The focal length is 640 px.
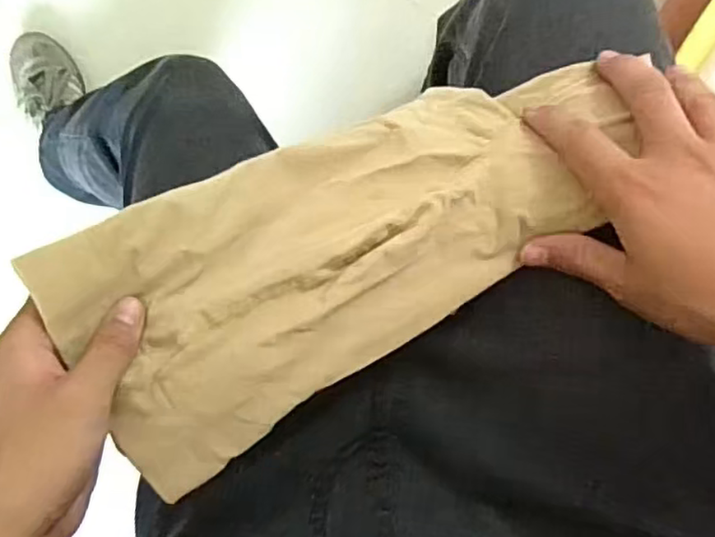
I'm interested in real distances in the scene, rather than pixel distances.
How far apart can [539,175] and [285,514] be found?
0.221 m

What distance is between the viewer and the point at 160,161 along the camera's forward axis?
0.474 metres

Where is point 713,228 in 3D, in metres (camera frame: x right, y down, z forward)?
(0.139, -0.015, 0.267)

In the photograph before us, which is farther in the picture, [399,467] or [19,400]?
[399,467]

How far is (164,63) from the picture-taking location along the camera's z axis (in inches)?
20.55

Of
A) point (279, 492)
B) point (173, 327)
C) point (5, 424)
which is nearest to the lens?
point (5, 424)

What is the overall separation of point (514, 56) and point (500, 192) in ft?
0.342

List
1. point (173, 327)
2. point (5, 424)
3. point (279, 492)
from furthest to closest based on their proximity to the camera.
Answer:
point (279, 492) → point (173, 327) → point (5, 424)

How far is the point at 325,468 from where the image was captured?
0.346m

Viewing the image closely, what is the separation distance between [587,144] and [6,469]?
0.301 m

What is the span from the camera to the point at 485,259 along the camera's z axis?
343 millimetres

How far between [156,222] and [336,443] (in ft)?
0.498

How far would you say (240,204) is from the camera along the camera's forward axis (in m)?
0.336

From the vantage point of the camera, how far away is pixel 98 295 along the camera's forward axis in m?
0.303

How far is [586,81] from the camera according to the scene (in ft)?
1.179

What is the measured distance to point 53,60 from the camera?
899mm

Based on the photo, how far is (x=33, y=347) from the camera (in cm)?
28.1

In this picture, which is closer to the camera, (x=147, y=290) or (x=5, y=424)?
(x=5, y=424)

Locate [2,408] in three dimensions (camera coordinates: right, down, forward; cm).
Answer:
(-15.6, 6.2, 27.0)

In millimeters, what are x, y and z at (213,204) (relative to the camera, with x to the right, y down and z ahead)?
(-75, -33, 332)

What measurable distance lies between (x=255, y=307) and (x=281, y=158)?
0.084m
